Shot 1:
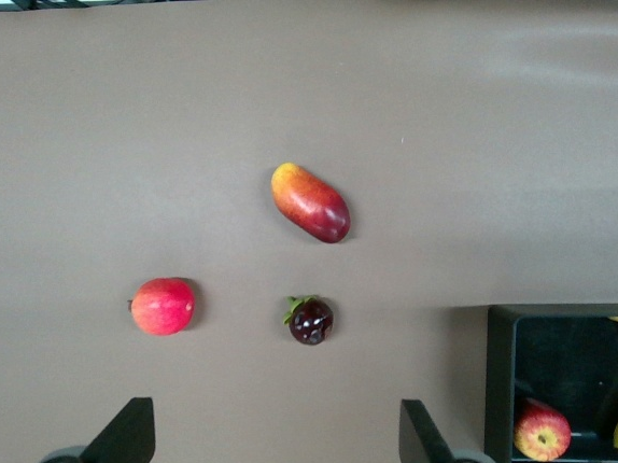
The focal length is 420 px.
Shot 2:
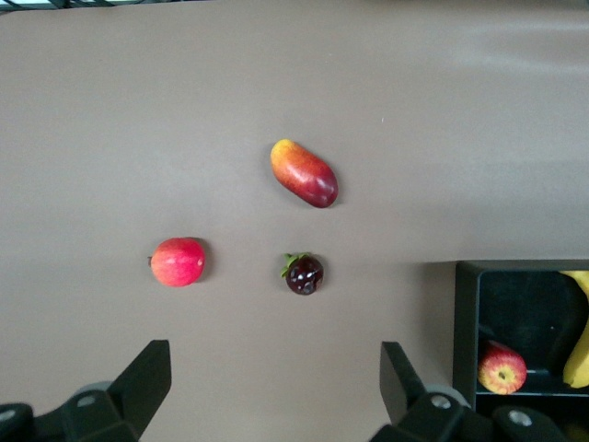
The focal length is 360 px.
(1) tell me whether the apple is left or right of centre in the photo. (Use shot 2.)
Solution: right
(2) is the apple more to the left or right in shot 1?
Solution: right
